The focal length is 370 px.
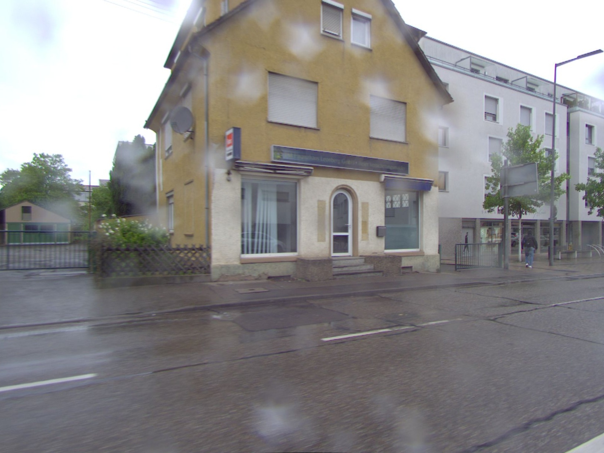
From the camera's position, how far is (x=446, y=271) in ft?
45.5

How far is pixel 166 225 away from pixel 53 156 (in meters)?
64.4

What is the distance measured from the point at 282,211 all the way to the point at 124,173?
678 inches

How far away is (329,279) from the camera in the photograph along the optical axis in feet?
35.3

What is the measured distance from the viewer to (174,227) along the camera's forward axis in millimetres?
14420

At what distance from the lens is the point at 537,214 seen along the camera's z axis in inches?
1263

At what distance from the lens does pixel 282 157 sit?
445 inches

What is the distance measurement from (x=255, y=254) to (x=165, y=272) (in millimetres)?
2517

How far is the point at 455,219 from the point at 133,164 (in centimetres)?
2343

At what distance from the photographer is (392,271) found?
12.5 m

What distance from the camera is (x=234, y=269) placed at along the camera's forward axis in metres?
10.6

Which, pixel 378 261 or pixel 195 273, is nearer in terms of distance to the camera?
pixel 195 273

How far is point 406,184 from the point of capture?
44.7 ft

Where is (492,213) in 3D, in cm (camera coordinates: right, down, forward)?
(1492, -94, 2888)

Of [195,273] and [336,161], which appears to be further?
[336,161]

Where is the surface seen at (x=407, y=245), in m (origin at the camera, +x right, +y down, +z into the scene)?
(4.12, 0.72, 14.41)

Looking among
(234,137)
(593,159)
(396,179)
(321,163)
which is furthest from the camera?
(593,159)

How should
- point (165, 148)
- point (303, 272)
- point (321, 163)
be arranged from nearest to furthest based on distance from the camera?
point (303, 272)
point (321, 163)
point (165, 148)

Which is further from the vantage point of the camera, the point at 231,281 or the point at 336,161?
the point at 336,161

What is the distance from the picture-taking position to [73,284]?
923cm

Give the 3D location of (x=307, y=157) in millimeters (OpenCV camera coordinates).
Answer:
(165, -2068, 11714)

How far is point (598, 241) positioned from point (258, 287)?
45549 mm

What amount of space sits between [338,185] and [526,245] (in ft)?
37.1
